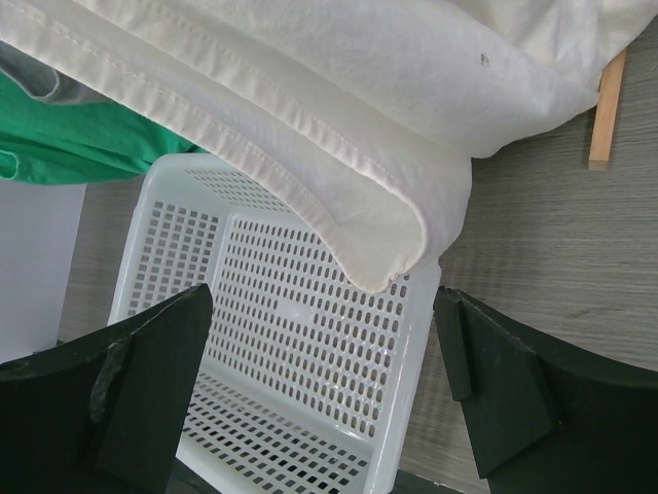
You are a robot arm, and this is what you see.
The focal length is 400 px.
<question>Tell me the distance between the surface at (175, 375) and the surface at (461, 53).</question>
<answer>16.3cm</answer>
<question>Need depth of the surface at (239, 460) from the camera.</question>
<answer>32.1cm</answer>
<question>distance from camera to the surface at (147, 471)?</question>
<answer>9.9cm</answer>
<question>What's the depth to the surface at (461, 53)?</question>
<answer>16.7cm</answer>
